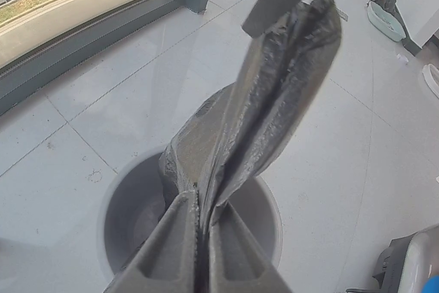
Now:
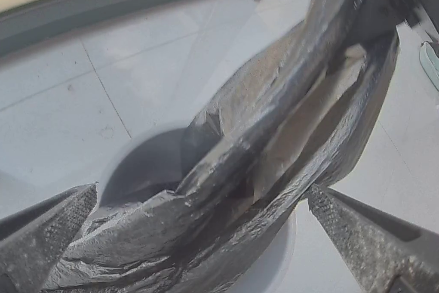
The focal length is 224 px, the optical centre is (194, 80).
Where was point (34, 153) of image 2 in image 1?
[32, 213]
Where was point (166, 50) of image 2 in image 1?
[129, 80]
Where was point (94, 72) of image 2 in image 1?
[66, 119]
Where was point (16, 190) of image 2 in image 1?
[27, 253]
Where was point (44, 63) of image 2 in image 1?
[16, 123]
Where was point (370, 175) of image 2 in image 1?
[348, 140]
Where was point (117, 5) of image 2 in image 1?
[72, 49]
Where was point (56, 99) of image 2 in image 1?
[38, 155]
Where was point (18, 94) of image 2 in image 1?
[0, 160]
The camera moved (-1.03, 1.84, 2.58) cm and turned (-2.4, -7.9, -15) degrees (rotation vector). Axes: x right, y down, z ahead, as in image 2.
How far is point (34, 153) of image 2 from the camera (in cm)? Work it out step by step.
Match in image 1: (32, 213)
Lens distortion: too large to triangulate
Estimated depth ≈ 37.8 cm
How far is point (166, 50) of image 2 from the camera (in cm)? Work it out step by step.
Match in image 1: (129, 80)
Lens distortion: small
Corrected for the turn = (129, 80) rotated by (2.4, 7.9, 15) degrees = (164, 58)
Parallax in y = 58 - 50 = 8 px, too small to triangulate
Estimated depth ≈ 60.0 cm
